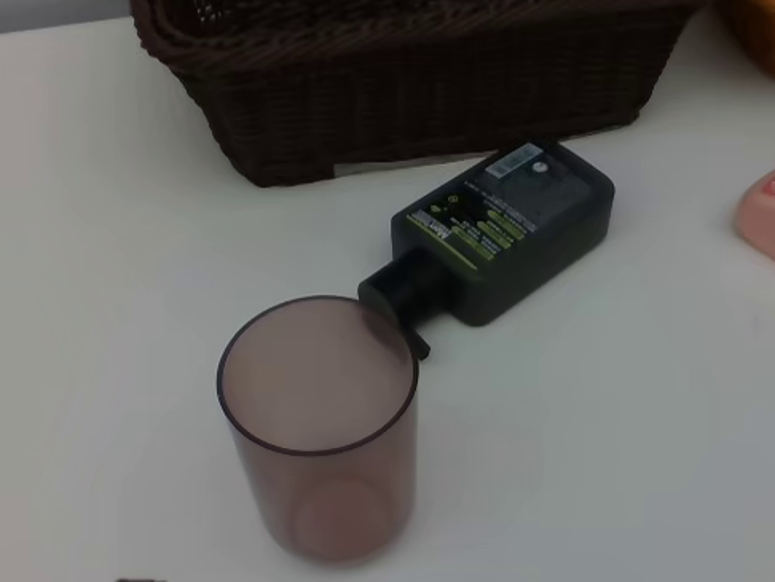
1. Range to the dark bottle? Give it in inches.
18.0 in
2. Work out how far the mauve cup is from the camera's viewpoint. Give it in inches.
15.3 in
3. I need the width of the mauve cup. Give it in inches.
2.5 in
